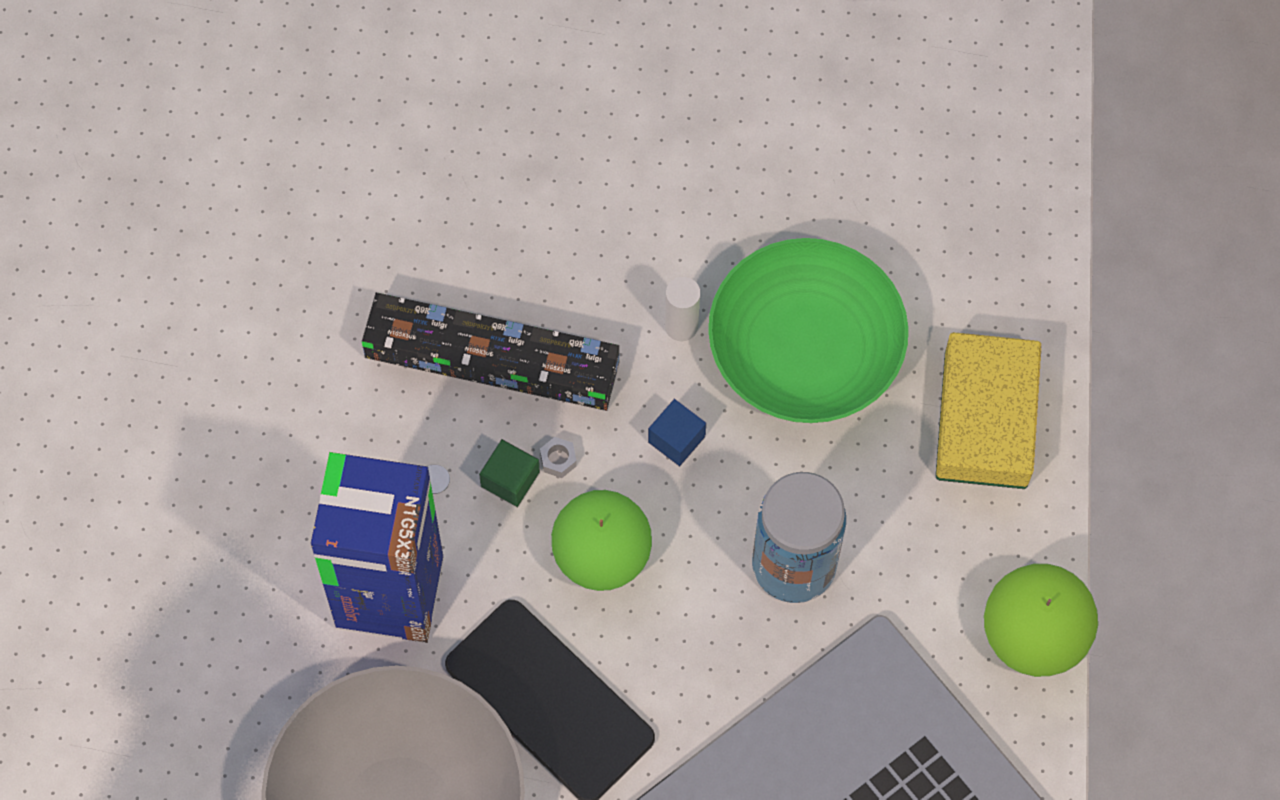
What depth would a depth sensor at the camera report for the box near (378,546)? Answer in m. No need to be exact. That's 2.1 m.
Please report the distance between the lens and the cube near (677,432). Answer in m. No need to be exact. It's about 2.3 m away.
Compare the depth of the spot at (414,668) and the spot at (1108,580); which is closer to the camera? That's the spot at (414,668).
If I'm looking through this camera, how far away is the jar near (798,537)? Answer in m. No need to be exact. 2.2 m, roughly.
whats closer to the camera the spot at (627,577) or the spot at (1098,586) the spot at (627,577)
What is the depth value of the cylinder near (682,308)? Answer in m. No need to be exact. Around 2.3 m.
